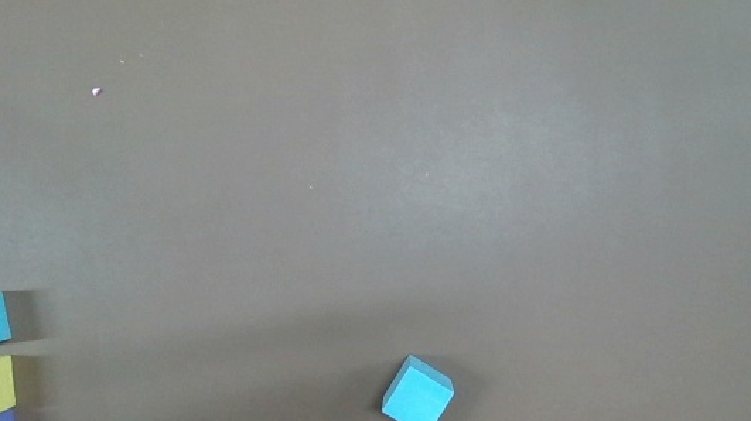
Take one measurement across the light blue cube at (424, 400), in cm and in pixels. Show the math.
Physical size ~ 6.4 cm
Endpoints: (394, 381), (443, 412)
Size in the image = sqrt((443 - 394)**2 + (412 - 381)**2) = 58 px
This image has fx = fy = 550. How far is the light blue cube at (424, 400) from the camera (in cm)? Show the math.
Depth = focal length * physical size / size in the image = 550 * 6.4 / 58 = 60.7 cm
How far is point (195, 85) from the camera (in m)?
0.633
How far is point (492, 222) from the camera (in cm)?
65.1
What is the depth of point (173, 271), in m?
0.648
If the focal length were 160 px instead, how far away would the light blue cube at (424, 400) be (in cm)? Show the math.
Depth = focal length * physical size / size in the image = 160 * 6.4 / 58 = 17.7 cm
